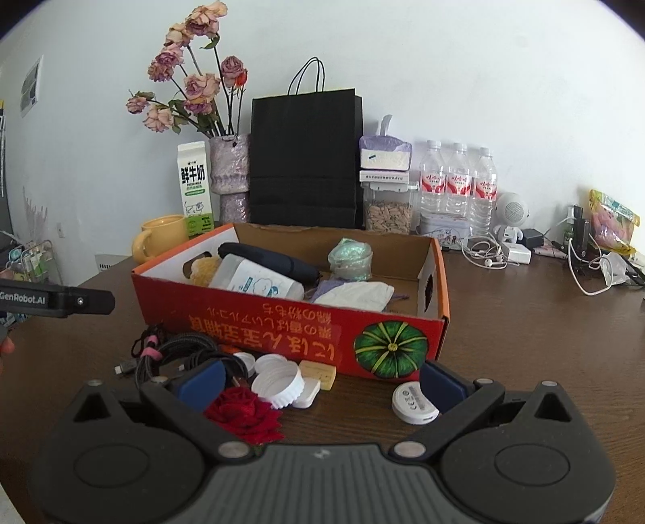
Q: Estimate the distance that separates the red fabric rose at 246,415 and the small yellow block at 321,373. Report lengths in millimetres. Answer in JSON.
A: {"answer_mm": 80}
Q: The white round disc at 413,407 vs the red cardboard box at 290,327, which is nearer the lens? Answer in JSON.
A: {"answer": "white round disc"}
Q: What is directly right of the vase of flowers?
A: A black paper bag
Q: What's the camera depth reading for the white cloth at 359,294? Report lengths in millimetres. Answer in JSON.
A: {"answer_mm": 335}
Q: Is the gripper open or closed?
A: The gripper is open.
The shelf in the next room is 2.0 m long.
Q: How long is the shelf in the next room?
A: 2.0 m
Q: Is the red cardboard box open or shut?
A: Open
